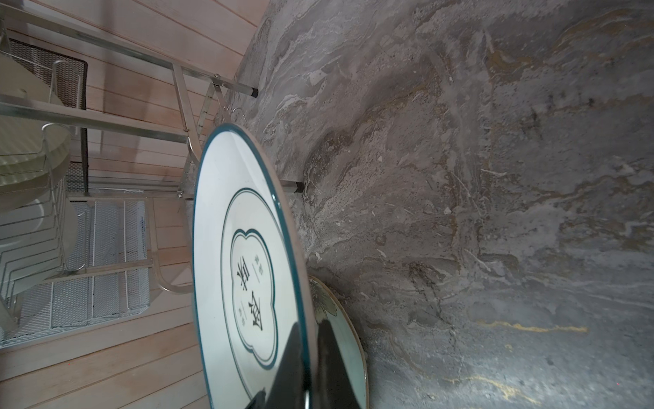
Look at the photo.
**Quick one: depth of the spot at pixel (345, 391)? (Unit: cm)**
The camera is 6.4 cm from the spot at pixel (345, 391).

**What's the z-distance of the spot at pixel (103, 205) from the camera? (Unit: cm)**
That's 62.9 cm.

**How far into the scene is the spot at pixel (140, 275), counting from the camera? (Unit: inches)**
Its depth is about 24.5 in.

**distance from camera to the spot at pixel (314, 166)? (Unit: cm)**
Roughly 35.1 cm from the viewpoint.

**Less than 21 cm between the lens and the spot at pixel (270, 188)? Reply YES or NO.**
YES.

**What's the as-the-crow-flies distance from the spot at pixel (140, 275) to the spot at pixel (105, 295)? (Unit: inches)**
Straight line: 3.2 in.

